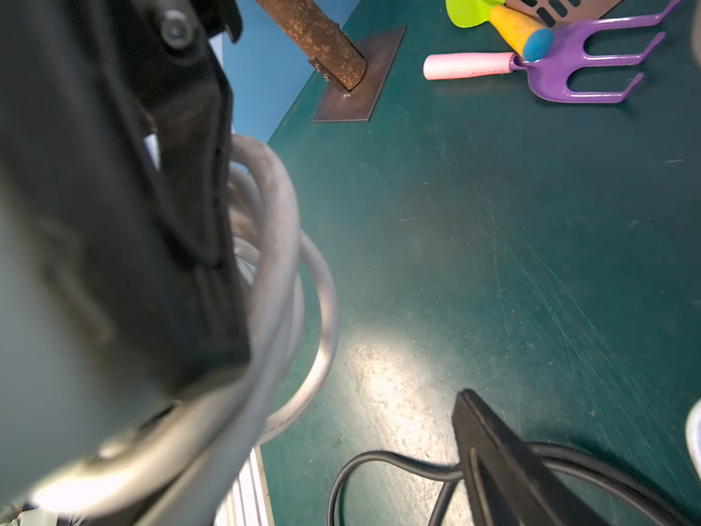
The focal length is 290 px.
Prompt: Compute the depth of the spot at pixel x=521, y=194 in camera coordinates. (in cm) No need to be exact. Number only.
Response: 27

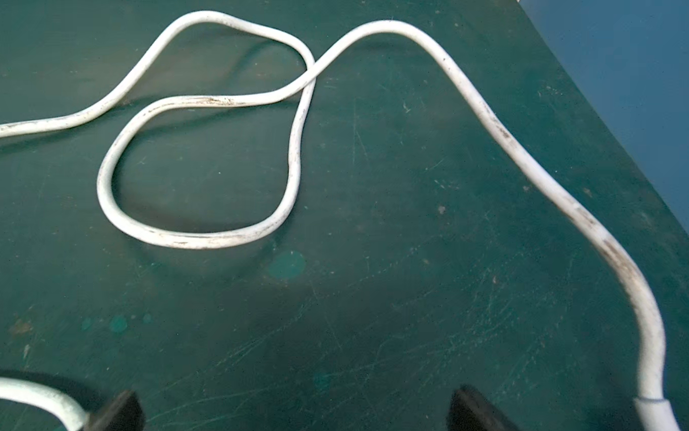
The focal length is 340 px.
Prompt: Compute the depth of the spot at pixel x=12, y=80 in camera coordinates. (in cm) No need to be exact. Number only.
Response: 21

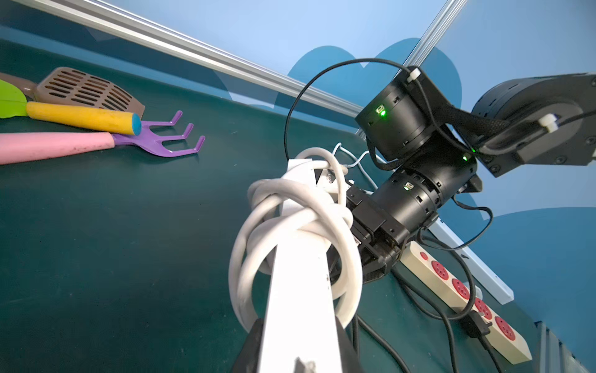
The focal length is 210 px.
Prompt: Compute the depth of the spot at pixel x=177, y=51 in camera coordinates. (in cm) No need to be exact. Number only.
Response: 34

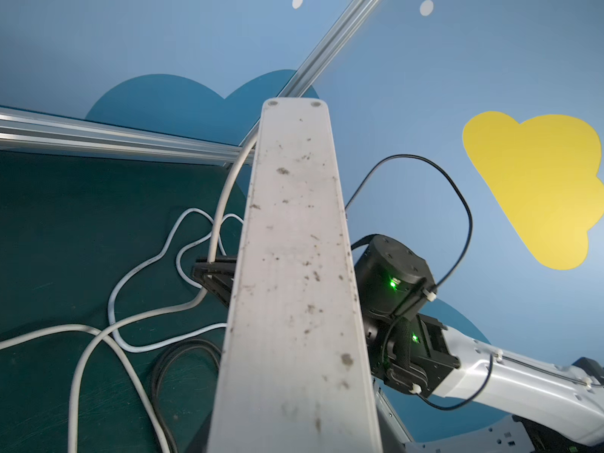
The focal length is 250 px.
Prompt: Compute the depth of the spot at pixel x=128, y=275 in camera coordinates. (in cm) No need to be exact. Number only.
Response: 37

